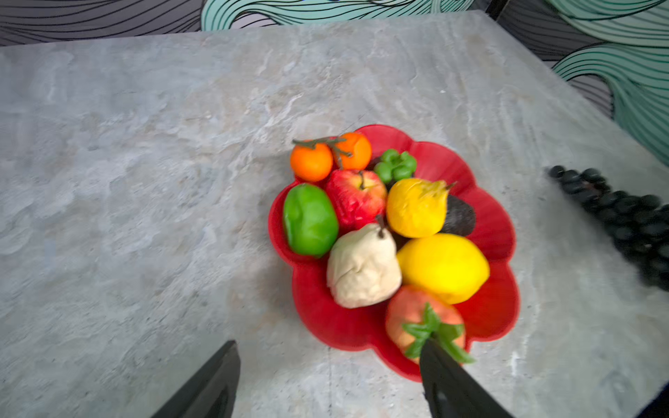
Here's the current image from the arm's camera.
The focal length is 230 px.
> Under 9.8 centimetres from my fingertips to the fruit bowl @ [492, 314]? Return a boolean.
False
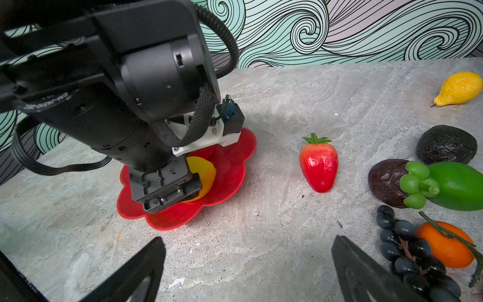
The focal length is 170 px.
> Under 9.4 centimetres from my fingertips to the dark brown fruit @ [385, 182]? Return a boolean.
False
